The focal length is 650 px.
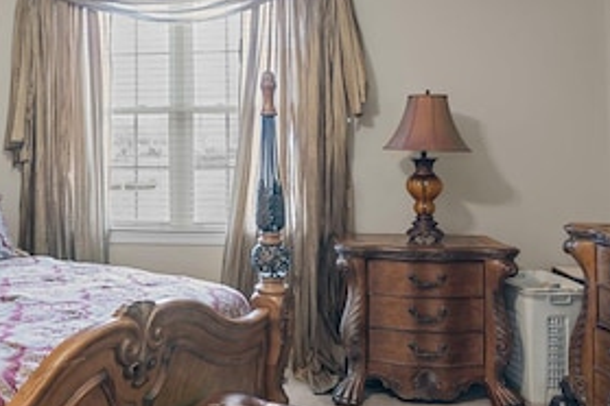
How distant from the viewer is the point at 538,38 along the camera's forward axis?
3.87 m

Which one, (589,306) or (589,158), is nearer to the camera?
(589,306)

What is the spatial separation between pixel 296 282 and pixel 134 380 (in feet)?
6.03

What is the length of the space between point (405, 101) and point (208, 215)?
1287 mm

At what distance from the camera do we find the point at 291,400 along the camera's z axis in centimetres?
341

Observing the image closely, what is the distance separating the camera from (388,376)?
3469 millimetres

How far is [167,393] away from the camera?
212 cm

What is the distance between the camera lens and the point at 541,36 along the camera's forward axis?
3868mm

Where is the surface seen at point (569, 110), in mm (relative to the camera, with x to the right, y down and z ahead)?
(1372, -521, 3917)

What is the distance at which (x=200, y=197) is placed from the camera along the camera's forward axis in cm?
387

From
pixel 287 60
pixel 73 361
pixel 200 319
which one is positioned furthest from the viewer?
pixel 287 60

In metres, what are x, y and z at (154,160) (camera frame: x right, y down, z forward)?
(-0.92, -0.26, 3.84)

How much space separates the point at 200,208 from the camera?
387 cm

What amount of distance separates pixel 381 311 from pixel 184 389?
4.76 feet

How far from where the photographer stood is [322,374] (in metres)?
3.68

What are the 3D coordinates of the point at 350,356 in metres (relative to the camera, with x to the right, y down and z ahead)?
(0.19, 0.75, 3.44)

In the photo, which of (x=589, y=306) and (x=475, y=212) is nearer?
(x=589, y=306)

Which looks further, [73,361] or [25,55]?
[25,55]

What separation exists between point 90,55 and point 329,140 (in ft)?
4.78

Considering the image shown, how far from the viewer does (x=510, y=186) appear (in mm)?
3926

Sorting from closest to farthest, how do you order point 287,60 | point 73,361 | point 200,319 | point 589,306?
1. point 73,361
2. point 200,319
3. point 589,306
4. point 287,60

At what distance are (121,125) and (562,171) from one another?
8.12 ft

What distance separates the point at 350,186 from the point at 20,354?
2.37m
